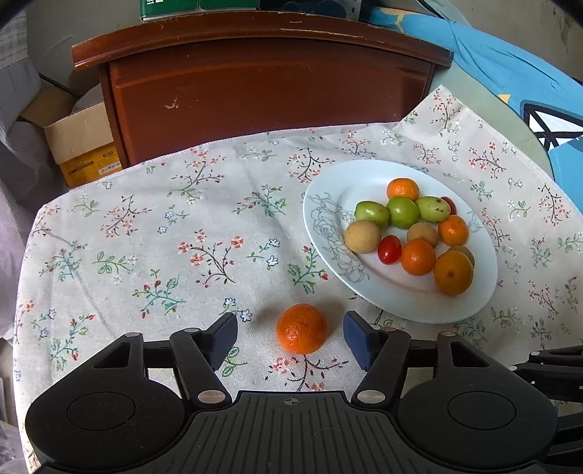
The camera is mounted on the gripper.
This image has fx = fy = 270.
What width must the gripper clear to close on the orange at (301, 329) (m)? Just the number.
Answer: 0.031
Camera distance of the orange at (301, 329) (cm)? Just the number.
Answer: 15.0
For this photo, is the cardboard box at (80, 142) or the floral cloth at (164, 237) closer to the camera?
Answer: floral cloth
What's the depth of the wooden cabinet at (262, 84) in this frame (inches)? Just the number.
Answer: 10.3
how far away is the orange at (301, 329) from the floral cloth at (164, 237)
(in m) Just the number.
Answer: 0.144
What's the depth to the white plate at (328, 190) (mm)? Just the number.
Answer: 255
